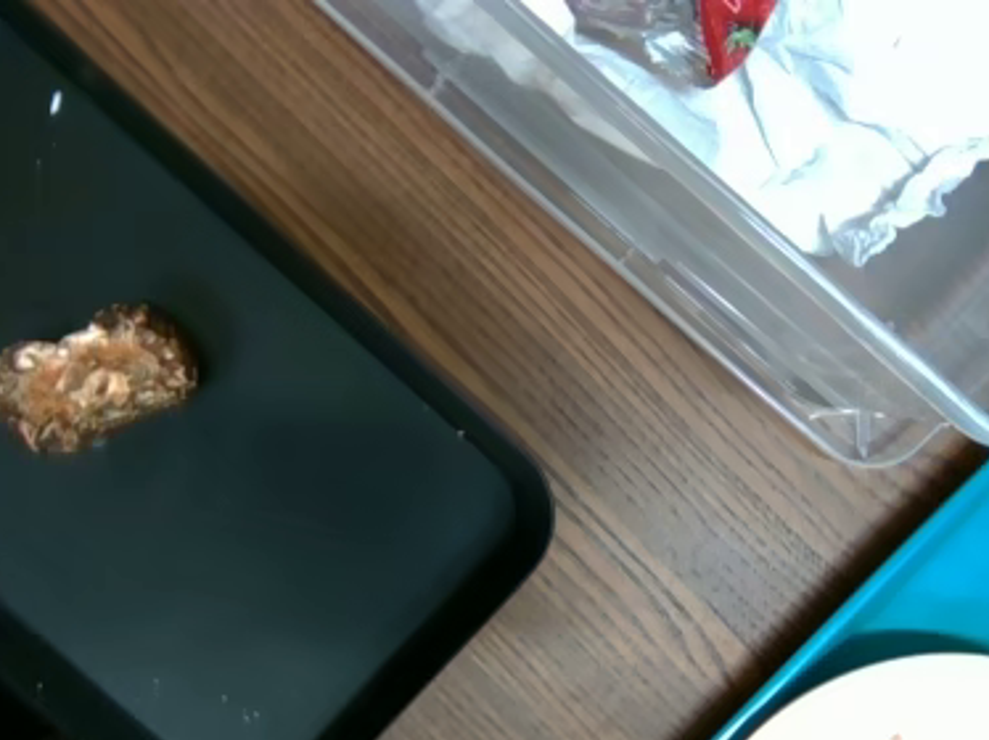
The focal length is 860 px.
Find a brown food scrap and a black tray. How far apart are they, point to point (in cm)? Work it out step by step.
Brown food scrap: pixel (83, 384), depth ~ 27.2 cm
Black tray: pixel (189, 595), depth ~ 29.6 cm
Offset in the image plane ~ 7.5 cm
Depth offset = 29.6 - 27.2 = 2.4 cm
Distance = sqrt(offset in the image plane**2 + depth offset**2) = sqrt(7.5**2 + 2.4**2) = 7.9 cm
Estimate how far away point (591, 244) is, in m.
0.30
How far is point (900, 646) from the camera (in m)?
0.30
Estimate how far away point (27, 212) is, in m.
0.29
